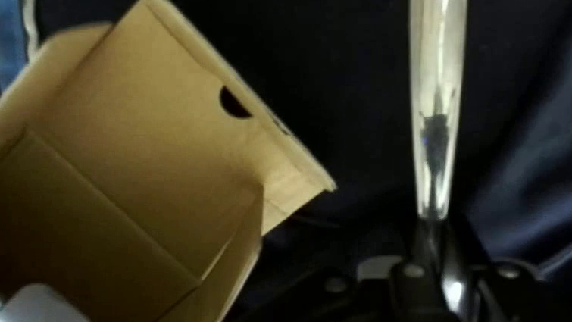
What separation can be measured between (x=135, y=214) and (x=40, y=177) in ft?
0.116

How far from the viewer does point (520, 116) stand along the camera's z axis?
183mm

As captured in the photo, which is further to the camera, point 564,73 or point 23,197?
point 23,197

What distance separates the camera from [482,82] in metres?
0.190

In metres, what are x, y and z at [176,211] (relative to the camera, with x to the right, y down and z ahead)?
(-0.039, 0.019, 0.205)

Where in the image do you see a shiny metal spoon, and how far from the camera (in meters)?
(439, 51), 0.154 meters

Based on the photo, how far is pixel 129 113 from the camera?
0.196m

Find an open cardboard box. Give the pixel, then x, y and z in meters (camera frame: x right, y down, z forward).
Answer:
(86, 196), at (-0.072, 0.013, 0.207)

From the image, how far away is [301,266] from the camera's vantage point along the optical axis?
20.3 centimetres

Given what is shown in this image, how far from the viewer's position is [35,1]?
21.4 cm

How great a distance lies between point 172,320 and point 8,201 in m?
0.073

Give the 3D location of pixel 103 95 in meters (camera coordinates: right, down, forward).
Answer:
(-0.061, -0.022, 0.195)

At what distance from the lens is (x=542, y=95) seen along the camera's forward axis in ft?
0.596

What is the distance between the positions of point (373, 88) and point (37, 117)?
116mm

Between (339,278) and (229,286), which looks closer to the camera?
(339,278)

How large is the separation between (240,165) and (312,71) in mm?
41

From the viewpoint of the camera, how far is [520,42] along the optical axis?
0.187 meters

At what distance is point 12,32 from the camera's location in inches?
8.57

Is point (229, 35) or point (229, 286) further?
point (229, 35)
